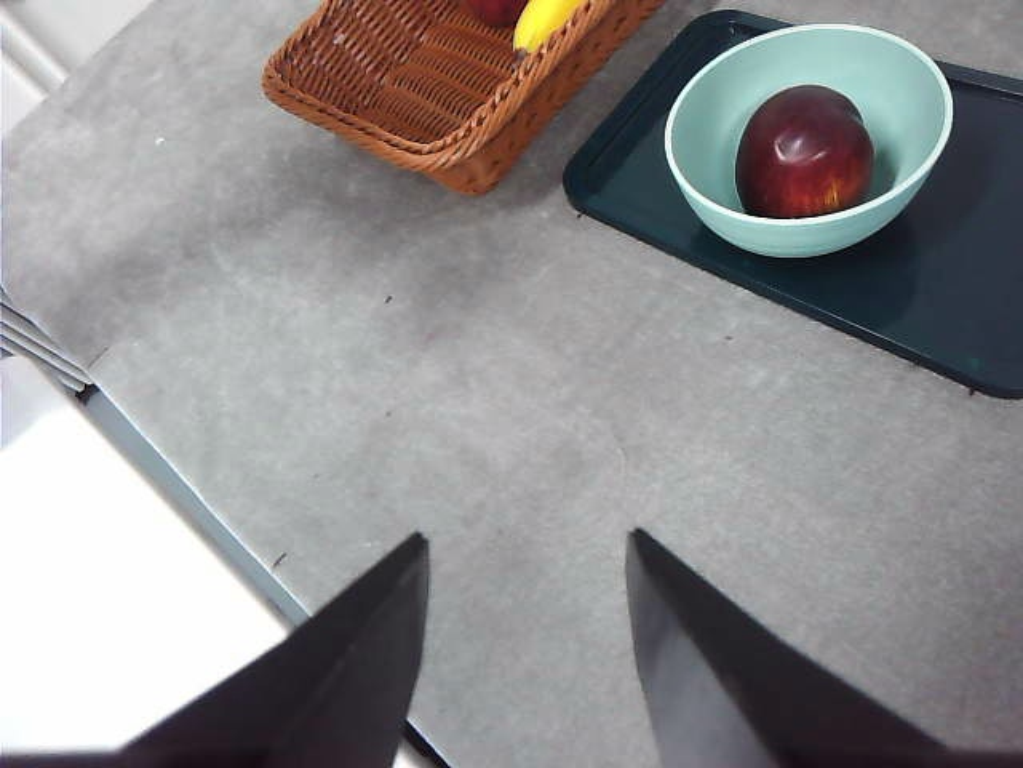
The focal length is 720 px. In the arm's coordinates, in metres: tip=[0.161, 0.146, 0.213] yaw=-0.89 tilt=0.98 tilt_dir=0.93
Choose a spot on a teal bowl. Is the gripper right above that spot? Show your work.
Teal bowl: at (900, 95)
Where the gripper would land: (692, 715)
Gap right in the picture ≈ 0.130 m
Gap up in the picture ≈ 0.248 m
Picture right, in the arm's axes = (cos(yaw), sin(yaw)) = (cos(-0.89), sin(-0.89)) = (0.629, -0.777)
Picture up, in the arm's axes = (-sin(yaw), cos(yaw)) = (0.777, 0.629)
Move = gap right * picture right + gap up * picture up = 0.130 * (0.629, -0.777) + 0.248 * (0.777, 0.629) = (0.274, 0.055) m
New position = tip + move = (0.161, 0.146) + (0.274, 0.055) = (0.435, 0.201) m
Length of the move = sqrt(0.274^2 + 0.055^2) = 0.279 m
Lined up (within 0.02 m)? 0.279 >= 0.02, so no
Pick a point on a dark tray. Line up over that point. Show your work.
Dark tray: at (929, 288)
Where the gripper would land: (692, 715)
Gap right in the picture ≈ 0.126 m
Gap up in the picture ≈ 0.170 m
Picture right, in the arm's axes = (cos(yaw), sin(yaw)) = (cos(-0.89), sin(-0.89)) = (0.629, -0.777)
Picture up, in the arm's axes = (-sin(yaw), cos(yaw)) = (0.777, 0.629)
Move = gap right * picture right + gap up * picture up = 0.126 * (0.629, -0.777) + 0.170 * (0.777, 0.629) = (0.211, 0.009) m
New position = tip + move = (0.161, 0.146) + (0.211, 0.009) = (0.372, 0.155) m
Length of the move = sqrt(0.211^2 + 0.009^2) = 0.211 m
Lined up before moving (within 0.02 m)? 0.211 >= 0.02, so no
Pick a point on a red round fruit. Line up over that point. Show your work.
Red round fruit: at (804, 164)
Where the gripper would land: (692, 715)
Gap right in the picture ≈ 0.081 m
Gap up in the picture ≈ 0.208 m
Picture right, in the arm's axes = (cos(yaw), sin(yaw)) = (cos(-0.89), sin(-0.89)) = (0.629, -0.777)
Picture up, in the arm's axes = (-sin(yaw), cos(yaw)) = (0.777, 0.629)
Move = gap right * picture right + gap up * picture up = 0.081 * (0.629, -0.777) + 0.208 * (0.777, 0.629) = (0.213, 0.068) m
New position = tip + move = (0.161, 0.146) + (0.213, 0.068) = (0.374, 0.214) m
Length of the move = sqrt(0.213^2 + 0.068^2) = 0.224 m
Lined up before moving (within 0.02 m)? 0.224 >= 0.02, so no
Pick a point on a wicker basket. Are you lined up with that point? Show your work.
Wicker basket: at (427, 87)
Where the gripper would land: (692, 715)
Gap right in the picture ≈ -0.130 m
Gap up in the picture ≈ 0.392 m
Picture right, in the arm's axes = (cos(yaw), sin(yaw)) = (cos(-0.89), sin(-0.89)) = (0.629, -0.777)
Picture up, in the arm's axes = (-sin(yaw), cos(yaw)) = (0.777, 0.629)
Move = gap right * picture right + gap up * picture up = -0.130 * (0.629, -0.777) + 0.392 * (0.777, 0.629) = (0.223, 0.348) m
New position = tip + move = (0.161, 0.146) + (0.223, 0.348) = (0.384, 0.494) m
Length of the move = sqrt(0.223^2 + 0.348^2) = 0.413 m
Lined up (within 0.02 m)? 0.413 >= 0.02, so no
